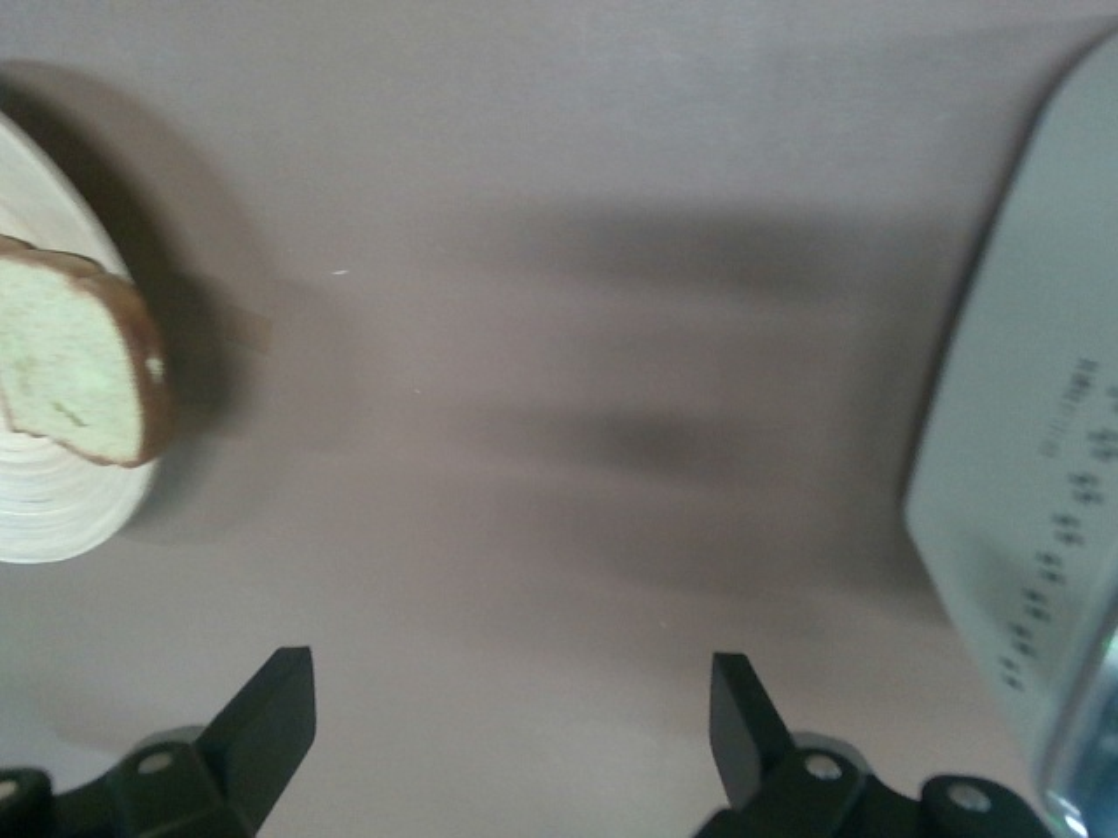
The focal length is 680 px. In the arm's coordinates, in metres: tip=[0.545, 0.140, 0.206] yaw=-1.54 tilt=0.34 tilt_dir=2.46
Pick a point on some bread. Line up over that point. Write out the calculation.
Bread: pixel (82, 365)
Where the gripper would land: (629, 391)
Gap right in the image ≈ -0.291 m
Gap up in the image ≈ 0.014 m
Image right, in the arm's axes = (cos(yaw), sin(yaw)) = (cos(-1.54), sin(-1.54)) = (0.031, -1.000)
Image up, in the arm's axes = (-sin(yaw), cos(yaw)) = (1.000, 0.031)
Move = gap right × image right + gap up × image up = -0.291 × (0.031, -1.000) + 0.014 × (1.000, 0.031) = (0.005, 0.291) m
New position = tip + move = (0.545, 0.140) + (0.005, 0.291) = (0.550, 0.431) m
Distance to move = √(0.005² + 0.291²) = 0.291 m
Lined up to begin with (within 0.02 m)? 0.291 ≥ 0.02, so no
